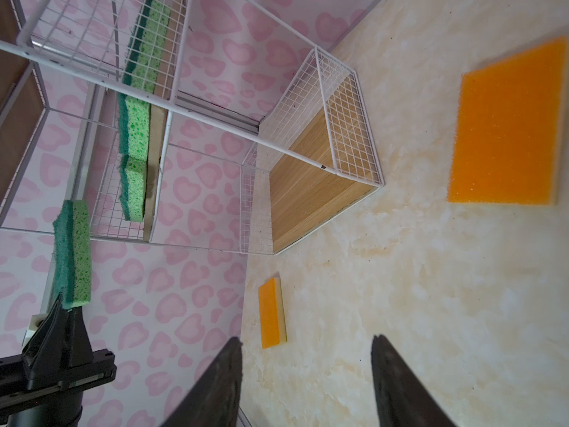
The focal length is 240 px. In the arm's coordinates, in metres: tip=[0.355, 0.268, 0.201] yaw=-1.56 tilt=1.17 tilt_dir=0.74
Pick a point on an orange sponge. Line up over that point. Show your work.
Orange sponge: at (512, 94)
Going straight down, the gripper lands at: (505, 317)
Offset right in the picture ≈ 0.045 m
Offset up in the picture ≈ 0.161 m
Picture right, in the arm's axes = (cos(yaw), sin(yaw)) = (cos(-1.56), sin(-1.56)) = (0.011, -1.000)
Picture up, in the arm's axes = (-sin(yaw), cos(yaw)) = (1.000, 0.011)
Move = offset right · picture right + offset up · picture up = 0.045 · (0.011, -1.000) + 0.161 · (1.000, 0.011) = (0.161, -0.043) m
Target = tip + move = (0.355, 0.268) + (0.161, -0.043) = (0.516, 0.225) m
Distance to move = √(0.161² + (-0.043)²) = 0.167 m
Already lined up (within 0.02 m)? 0.167 ≥ 0.02, so no
